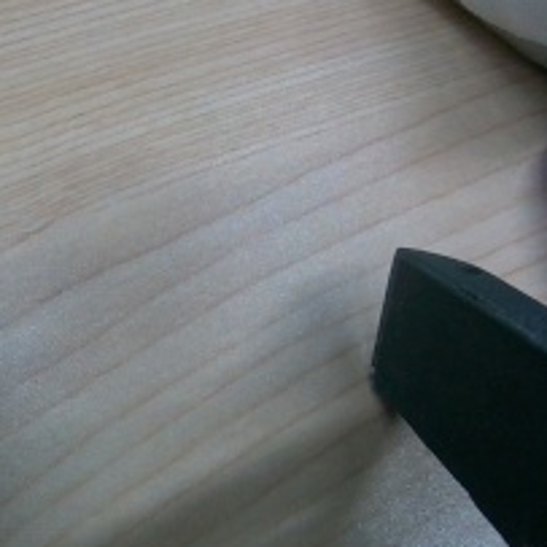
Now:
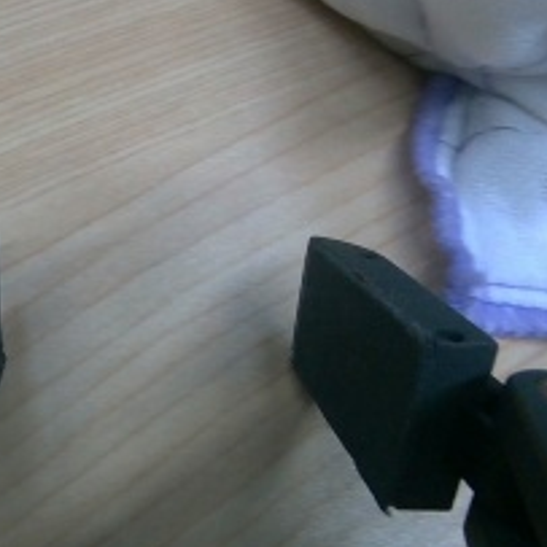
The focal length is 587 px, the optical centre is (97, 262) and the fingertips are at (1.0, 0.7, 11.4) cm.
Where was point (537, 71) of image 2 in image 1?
out of view
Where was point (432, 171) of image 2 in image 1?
out of view
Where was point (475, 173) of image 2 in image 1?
out of view
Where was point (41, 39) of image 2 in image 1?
[160, 26]
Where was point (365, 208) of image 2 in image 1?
[504, 226]
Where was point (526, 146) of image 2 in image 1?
out of view
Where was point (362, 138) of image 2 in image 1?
[500, 152]
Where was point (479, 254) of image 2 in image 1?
out of view
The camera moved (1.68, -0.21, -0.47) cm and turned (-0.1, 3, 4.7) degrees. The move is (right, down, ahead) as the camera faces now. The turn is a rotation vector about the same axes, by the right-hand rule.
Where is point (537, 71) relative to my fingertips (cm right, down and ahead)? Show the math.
Same point in image 1: out of view, so can't triangulate
Depth by eye ≈ 12.2 cm
Right of the camera ≈ 9.3 cm
Down from the camera ≈ -4.0 cm
From the fingertips = (right, down, depth) - fingertips = (9.3, -4.0, 12.2) - (1.0, 0.7, 11.4) = (8.3, -4.7, 0.8) cm
Between the fingers? no
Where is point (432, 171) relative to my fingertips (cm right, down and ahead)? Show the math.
Same point in image 1: out of view, so can't triangulate
Depth by eye ≈ 12.4 cm
Right of the camera = (x - centre x) · depth / focal length = (432 - 97) · 12.4 / 587 = 7.1 cm
Down from the camera = (y - centre y) · depth / focal length = (171 - 262) · 12.4 / 587 = -1.9 cm
From the fingertips = (right, down, depth) - fingertips = (7.1, -1.9, 12.4) - (1.0, 0.7, 11.4) = (6.1, -2.6, 1.0) cm
Between the fingers? no
